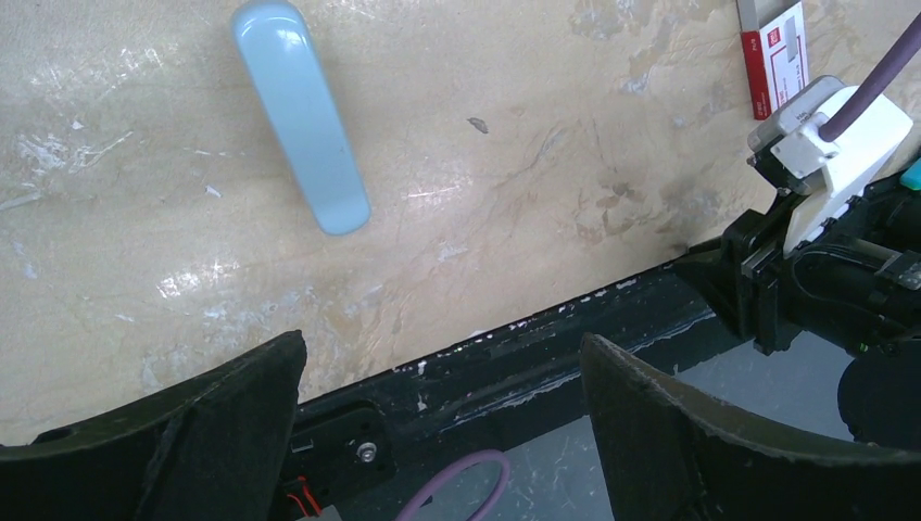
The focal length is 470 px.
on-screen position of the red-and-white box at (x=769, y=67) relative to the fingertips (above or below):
above
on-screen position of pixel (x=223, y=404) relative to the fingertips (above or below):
below
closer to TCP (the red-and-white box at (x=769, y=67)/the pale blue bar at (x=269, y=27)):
the pale blue bar
